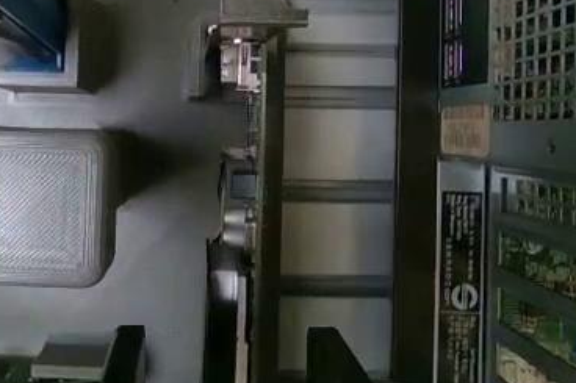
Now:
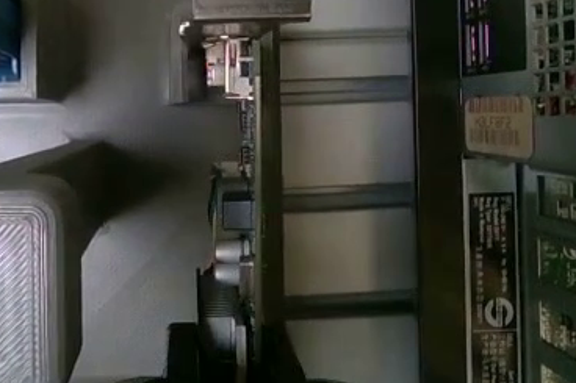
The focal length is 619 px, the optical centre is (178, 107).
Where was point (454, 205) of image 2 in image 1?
[429, 201]
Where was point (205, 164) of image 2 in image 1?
[215, 151]
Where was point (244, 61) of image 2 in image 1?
[254, 60]
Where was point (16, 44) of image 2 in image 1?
[61, 42]
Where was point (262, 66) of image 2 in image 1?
[268, 64]
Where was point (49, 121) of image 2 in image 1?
[82, 110]
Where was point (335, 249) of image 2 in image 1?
[326, 235]
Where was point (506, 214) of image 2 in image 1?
[474, 211]
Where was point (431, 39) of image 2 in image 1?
[415, 55]
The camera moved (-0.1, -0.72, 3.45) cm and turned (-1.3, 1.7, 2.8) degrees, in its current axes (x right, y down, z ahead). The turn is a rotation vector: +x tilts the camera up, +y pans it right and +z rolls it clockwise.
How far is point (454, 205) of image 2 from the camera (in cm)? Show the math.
Match in image 1: (429, 201)
Lens distortion: small
With the camera's turn undone = (429, 201) rotated by (1.3, -1.7, -2.8) degrees = (411, 174)
Shift in x = 411 - 454 = -43 px
Pixels from centre = 411 - 178 = 233 px
Depth = (focal length * move right - pixels from centre * move ahead) / shift = (619 * (-0.1) - 233 * 3.45) / (-43) = (-61.9 - 803.85) / (-43) = -865.75 / (-43) = 20.1 cm
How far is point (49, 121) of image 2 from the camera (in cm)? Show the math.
Match in image 1: (82, 110)
Lens distortion: small
With the camera's turn undone = (82, 110) rotated by (1.3, -1.7, -2.8) degrees = (63, 101)
Shift in y = 101 - 121 = -20 px
Pixels from centre = 101 - 107 = -6 px
Depth = (focal length * move down - pixels from centre * move ahead) / shift = (619 * (-0.72) - (-6) * 3.45) / (-20) = (-445.68 - (-20.7)) / (-20) = -424.98 / (-20) = 21.2 cm
